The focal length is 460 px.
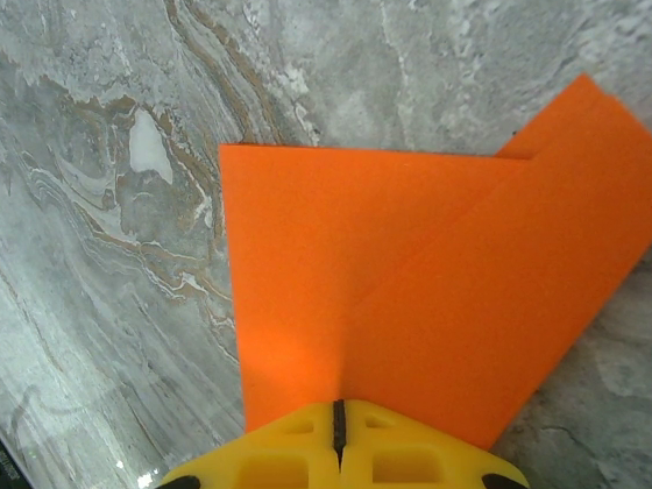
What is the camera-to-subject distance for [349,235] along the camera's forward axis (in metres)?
0.079

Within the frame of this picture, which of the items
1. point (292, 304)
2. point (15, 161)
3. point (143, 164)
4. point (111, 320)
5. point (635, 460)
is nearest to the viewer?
point (635, 460)

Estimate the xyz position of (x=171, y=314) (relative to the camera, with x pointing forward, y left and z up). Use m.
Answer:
(0.136, 0.046, -0.021)

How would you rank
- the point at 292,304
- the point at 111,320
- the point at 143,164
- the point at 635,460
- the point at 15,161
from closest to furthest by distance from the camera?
the point at 635,460 < the point at 292,304 < the point at 143,164 < the point at 111,320 < the point at 15,161

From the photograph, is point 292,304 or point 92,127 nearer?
point 292,304

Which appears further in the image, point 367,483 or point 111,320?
point 111,320

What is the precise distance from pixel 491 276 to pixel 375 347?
27 mm

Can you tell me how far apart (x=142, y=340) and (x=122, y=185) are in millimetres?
53

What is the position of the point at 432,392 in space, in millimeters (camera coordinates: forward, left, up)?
(76, -18, -25)

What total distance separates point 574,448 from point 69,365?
0.224 metres

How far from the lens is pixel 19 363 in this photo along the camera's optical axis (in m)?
0.290

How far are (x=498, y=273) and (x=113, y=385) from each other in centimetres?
17.3

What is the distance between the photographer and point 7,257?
0.244 m

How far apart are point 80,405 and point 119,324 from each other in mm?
90

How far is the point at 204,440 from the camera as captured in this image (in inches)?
5.60

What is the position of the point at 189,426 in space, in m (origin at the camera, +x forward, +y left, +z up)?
(0.148, 0.045, -0.060)

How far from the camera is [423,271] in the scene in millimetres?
71

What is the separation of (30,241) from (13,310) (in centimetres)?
8.1

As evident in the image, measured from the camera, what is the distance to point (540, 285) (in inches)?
2.37

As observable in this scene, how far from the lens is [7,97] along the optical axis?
18.3cm

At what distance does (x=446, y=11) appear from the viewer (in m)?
0.062

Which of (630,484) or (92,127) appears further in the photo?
(92,127)

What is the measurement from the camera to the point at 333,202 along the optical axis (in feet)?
0.262
